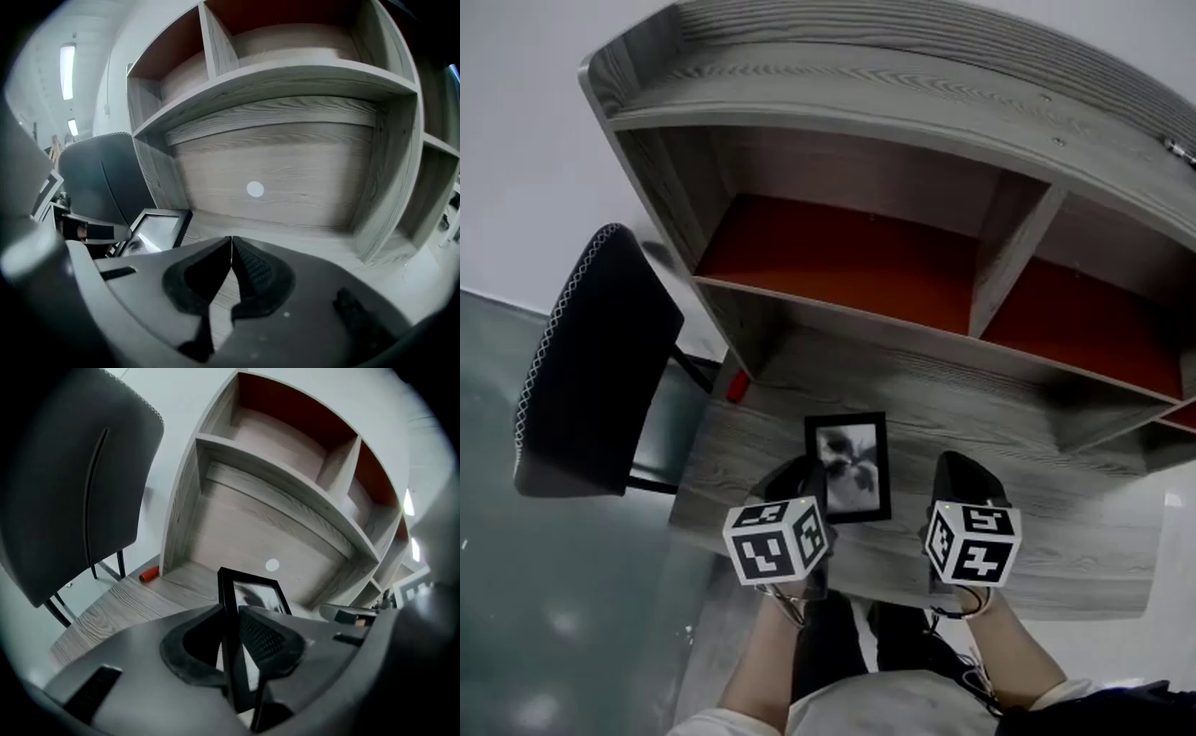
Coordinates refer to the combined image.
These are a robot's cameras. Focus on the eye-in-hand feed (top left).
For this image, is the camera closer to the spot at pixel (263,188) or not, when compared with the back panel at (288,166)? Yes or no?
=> no
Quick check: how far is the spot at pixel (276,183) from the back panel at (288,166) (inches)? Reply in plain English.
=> Best guess: 2.2 inches.
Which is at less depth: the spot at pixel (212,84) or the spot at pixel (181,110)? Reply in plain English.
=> the spot at pixel (212,84)
